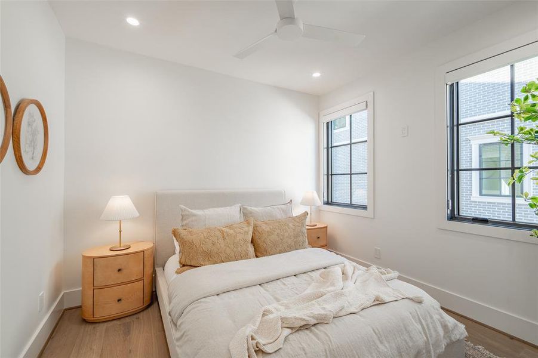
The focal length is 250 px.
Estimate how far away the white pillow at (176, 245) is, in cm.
248.6
